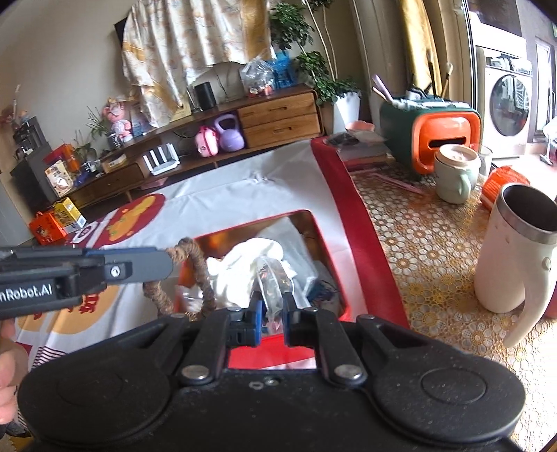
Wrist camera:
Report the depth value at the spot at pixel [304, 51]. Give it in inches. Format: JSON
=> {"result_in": 53.7}
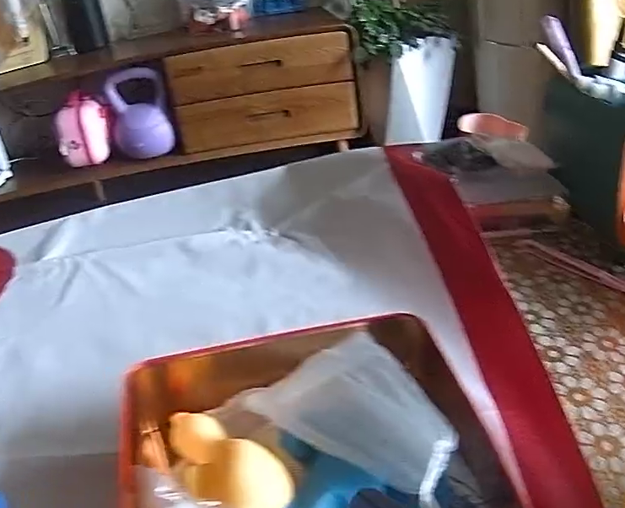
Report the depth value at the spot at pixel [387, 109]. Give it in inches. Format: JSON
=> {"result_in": 66.9}
